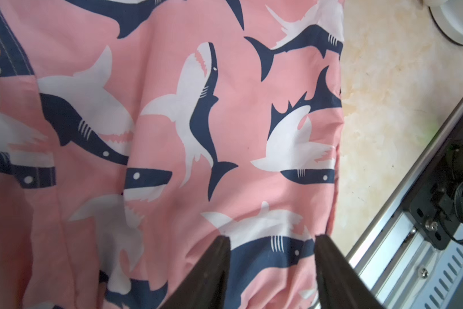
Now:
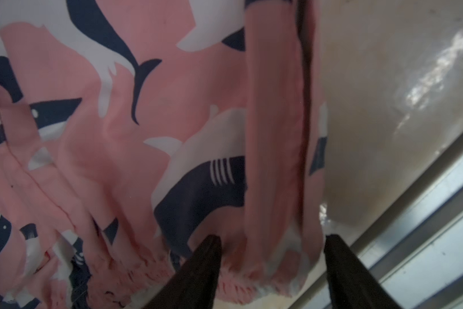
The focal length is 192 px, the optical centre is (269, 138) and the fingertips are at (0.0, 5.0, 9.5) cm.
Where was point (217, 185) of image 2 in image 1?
[274, 252]
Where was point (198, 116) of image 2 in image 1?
[253, 207]
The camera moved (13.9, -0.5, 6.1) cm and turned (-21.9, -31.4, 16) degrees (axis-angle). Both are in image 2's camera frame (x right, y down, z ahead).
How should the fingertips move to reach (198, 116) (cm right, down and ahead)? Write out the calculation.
Same point in image 1: (253, 207)
Lens distortion: small
Without the rotation = (253, 207) rotated by (21.9, 31.4, -16) degrees = (374, 120)
Parallax in x = 374 - 198 = 176 px
Pixels from centre = 374 - 269 = 105 px
Depth = (focal length * move right - pixels from centre * move ahead) / parallax = (192 * 13.9 - 105 * 6.1) / 176 = (2668.8 - 640.5) / 176 = 2028.3 / 176 = 11.5 cm
Right of the camera = (x - centre x) * depth / focal length = (198 - 269) * 11.5 / 192 = -4.3 cm
Down from the camera = (y - centre y) * depth / focal length = (116 - 138) * 11.5 / 192 = -1.3 cm
Offset = (right, down, depth) - fingertips = (-4.3, -1.3, 11.5) - (0.0, 5.0, 9.5) = (-4.3, -6.3, 2.0) cm
If I closed now, would that point be between the fingertips? no
